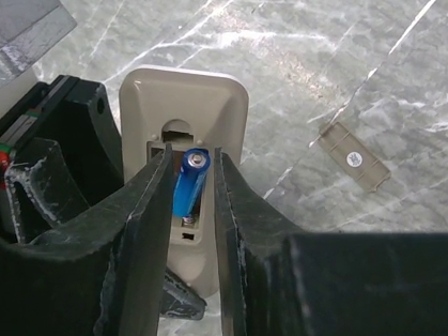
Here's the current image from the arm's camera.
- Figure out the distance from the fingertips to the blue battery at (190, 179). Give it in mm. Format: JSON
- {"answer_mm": 17}
